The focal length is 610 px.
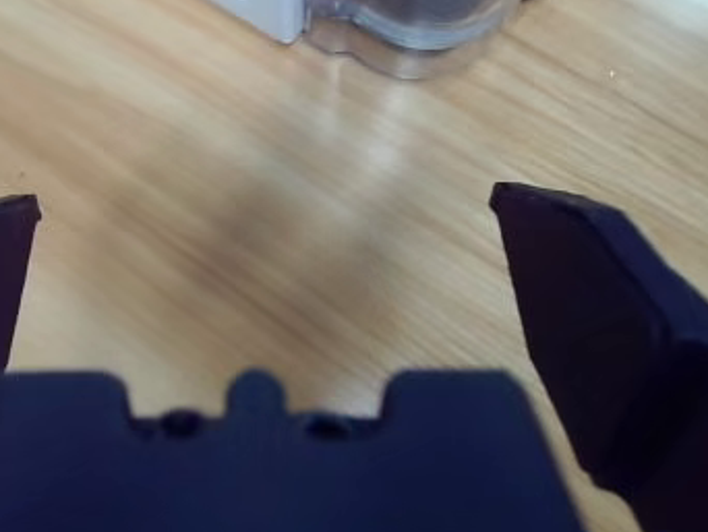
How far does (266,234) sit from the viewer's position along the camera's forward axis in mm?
237

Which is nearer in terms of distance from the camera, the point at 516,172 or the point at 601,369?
the point at 601,369

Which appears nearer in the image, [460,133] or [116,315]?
[116,315]

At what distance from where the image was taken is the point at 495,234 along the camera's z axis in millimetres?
245

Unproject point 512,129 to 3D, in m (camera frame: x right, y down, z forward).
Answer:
(0.061, -0.054, 0.251)

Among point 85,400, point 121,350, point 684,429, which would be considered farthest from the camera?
point 121,350

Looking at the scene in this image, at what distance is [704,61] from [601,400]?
0.721 feet

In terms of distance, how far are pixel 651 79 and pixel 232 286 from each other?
18.3 cm

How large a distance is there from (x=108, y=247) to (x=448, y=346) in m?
0.135

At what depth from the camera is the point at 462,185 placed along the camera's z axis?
0.246 metres

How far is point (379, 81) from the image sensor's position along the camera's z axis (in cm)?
25.0

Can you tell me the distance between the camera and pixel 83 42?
242mm

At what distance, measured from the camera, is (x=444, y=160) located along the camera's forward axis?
0.812 feet

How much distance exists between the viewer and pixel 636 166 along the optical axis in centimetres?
25.3

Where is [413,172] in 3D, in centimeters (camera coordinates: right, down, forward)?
(2.3, -3.7, 24.6)

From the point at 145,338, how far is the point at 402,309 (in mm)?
98

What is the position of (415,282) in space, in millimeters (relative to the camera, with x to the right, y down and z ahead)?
(22, 6, 239)

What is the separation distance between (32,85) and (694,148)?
0.265 m

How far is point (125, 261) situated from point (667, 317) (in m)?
0.194

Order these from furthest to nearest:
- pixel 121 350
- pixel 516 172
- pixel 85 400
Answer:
pixel 516 172
pixel 121 350
pixel 85 400

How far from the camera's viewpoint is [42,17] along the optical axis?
0.796 feet

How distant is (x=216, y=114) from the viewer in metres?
0.243

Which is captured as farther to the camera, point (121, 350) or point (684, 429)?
point (121, 350)
